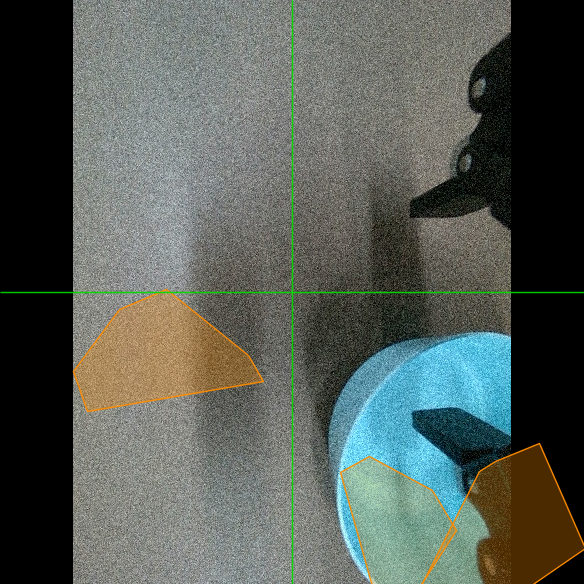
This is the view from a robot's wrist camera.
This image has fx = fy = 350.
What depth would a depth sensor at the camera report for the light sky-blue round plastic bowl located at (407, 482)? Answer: around 0.190 m
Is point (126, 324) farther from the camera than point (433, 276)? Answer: no
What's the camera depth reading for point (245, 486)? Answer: around 0.172 m
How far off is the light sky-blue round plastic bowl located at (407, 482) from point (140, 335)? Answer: around 0.159 m
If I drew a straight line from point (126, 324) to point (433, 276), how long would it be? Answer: around 0.156 m
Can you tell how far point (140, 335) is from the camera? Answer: around 0.158 m
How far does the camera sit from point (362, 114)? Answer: around 0.176 m
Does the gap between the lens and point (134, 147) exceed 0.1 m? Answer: yes
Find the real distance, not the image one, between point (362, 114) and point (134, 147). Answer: around 0.110 m
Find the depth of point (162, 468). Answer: around 0.163 m
